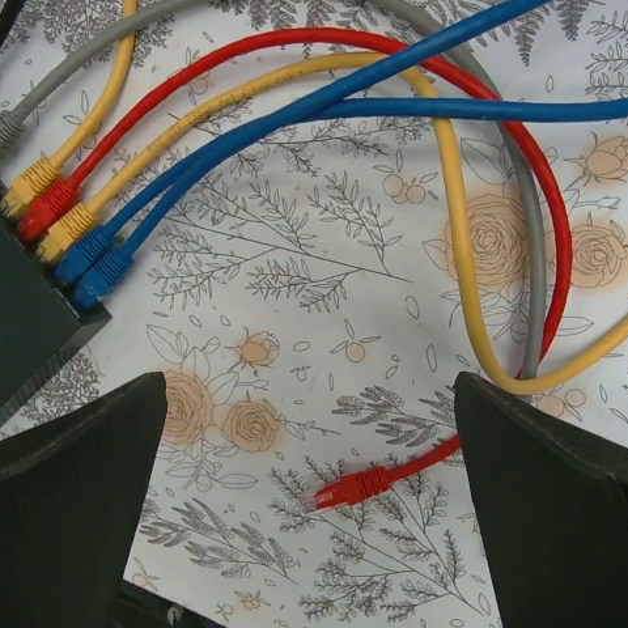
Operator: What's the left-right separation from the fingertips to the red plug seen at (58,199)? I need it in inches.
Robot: left 4.8
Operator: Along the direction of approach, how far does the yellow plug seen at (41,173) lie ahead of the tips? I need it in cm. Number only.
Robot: 12.7
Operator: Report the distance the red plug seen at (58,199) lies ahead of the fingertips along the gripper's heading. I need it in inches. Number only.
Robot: 4.7
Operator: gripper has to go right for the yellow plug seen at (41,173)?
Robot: no
